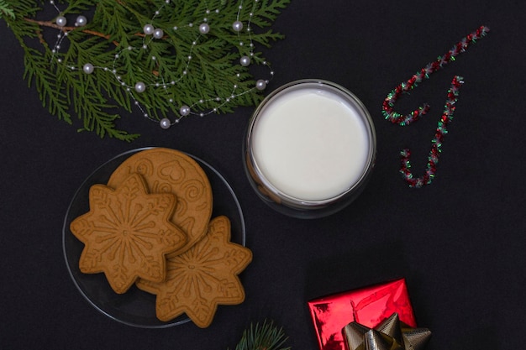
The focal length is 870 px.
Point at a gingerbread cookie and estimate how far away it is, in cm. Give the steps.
Position in the image: (128, 233)
Opposite edges: (112, 288), (142, 179)
Apparent span = sqrt((142 - 112)^2 + (288 - 179)^2) = 113 px
Physical span: about 8.2 cm
Depth = focal length * physical span / apparent span = 870 * 8.2 / 113 = 63.1 cm
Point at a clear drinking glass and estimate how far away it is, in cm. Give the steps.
Position in the image: (310, 148)
Opposite edges: (286, 213), (332, 82)
Apparent span = sqrt((332 - 286)^2 + (213 - 82)^2) = 139 px
Physical span: about 9.6 cm
Depth = focal length * physical span / apparent span = 870 * 9.6 / 139 = 60.1 cm
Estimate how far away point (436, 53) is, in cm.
67.6
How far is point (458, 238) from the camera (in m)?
0.665
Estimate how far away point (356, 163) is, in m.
0.602
